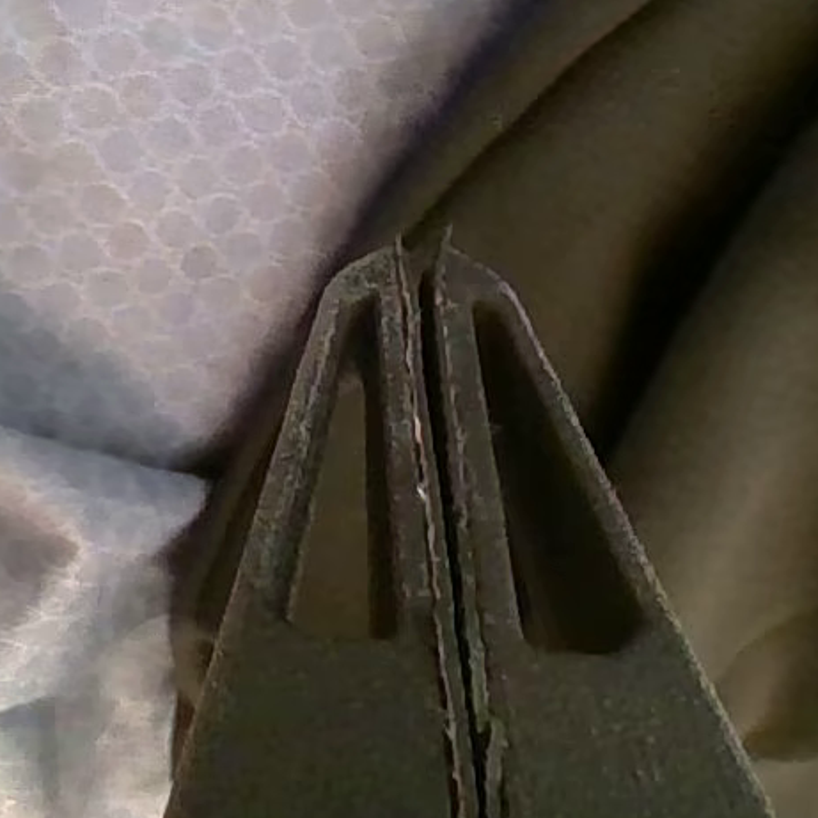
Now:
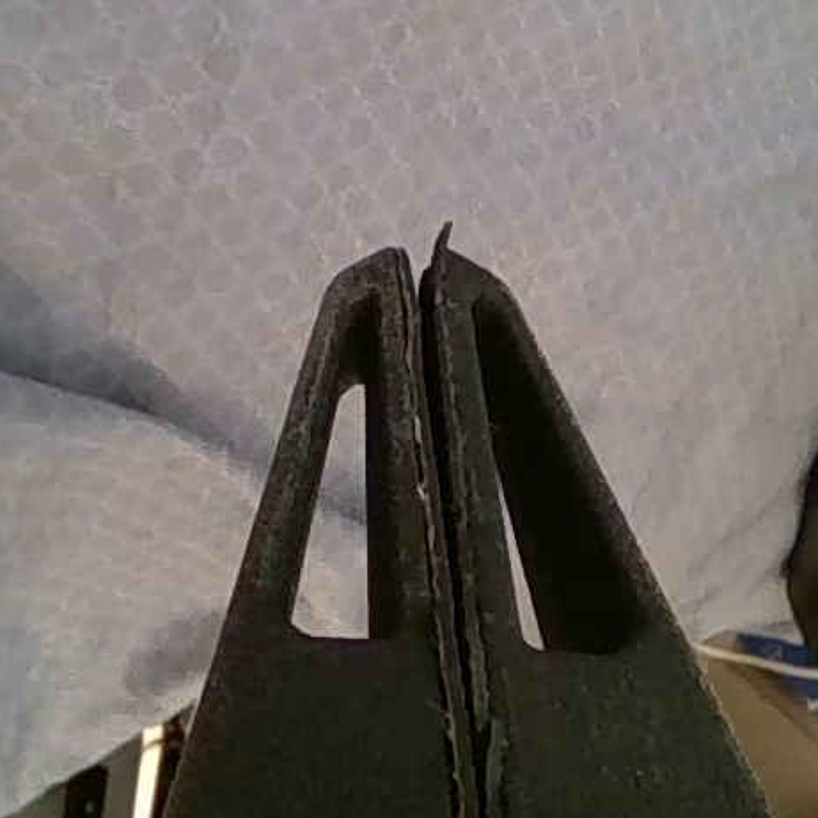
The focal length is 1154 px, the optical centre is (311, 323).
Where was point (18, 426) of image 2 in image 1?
[134, 521]
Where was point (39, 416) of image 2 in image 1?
[154, 510]
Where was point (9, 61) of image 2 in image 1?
[151, 168]
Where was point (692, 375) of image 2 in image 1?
hidden
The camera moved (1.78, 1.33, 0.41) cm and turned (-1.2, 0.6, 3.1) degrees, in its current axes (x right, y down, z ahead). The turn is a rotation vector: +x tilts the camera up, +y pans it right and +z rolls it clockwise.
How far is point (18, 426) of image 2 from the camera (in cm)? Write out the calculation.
In image 1: (134, 521)
Lens distortion: small
Corrected for the turn = (134, 521) rotated by (1.2, -0.6, -3.1) degrees = (133, 506)
Shift in x = 133 - 18 = 115 px
Pixels from centre = 133 - 311 = -178 px
Depth = (focal length * move right - pixels from centre * move ahead) / shift = (1154 * 1.78 - (-178) * 0.41) / 115 = (2054.12 - (-72.98)) / 115 = 2127.1 / 115 = 18.5 cm
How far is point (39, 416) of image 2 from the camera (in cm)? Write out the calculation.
In image 1: (154, 510)
Lens distortion: small
Corrected for the turn = (154, 510) rotated by (1.2, -0.6, -3.1) degrees = (152, 494)
Shift in x = 152 - 39 = 113 px
Pixels from centre = 152 - 311 = -159 px
Depth = (focal length * move right - pixels from centre * move ahead) / shift = (1154 * 1.78 - (-159) * 0.41) / 113 = (2054.12 - (-65.19)) / 113 = 2119.31 / 113 = 18.8 cm
